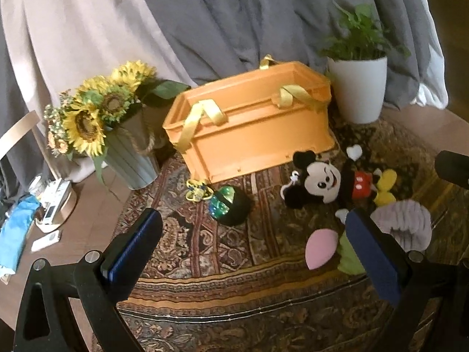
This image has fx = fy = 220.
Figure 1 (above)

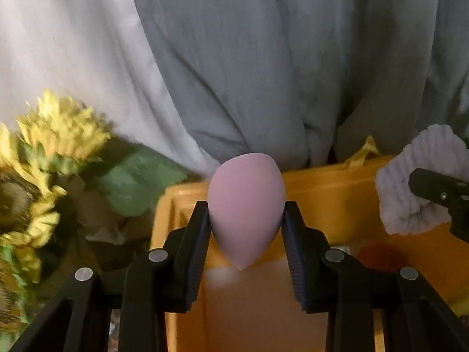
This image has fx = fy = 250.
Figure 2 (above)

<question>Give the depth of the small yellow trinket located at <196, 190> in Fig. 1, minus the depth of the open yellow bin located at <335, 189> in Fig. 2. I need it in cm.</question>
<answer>12 centimeters</answer>
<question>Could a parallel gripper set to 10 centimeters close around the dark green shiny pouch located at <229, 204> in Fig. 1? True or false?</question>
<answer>true</answer>
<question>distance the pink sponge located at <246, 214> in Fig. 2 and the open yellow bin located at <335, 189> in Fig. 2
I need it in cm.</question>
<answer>19 centimeters</answer>
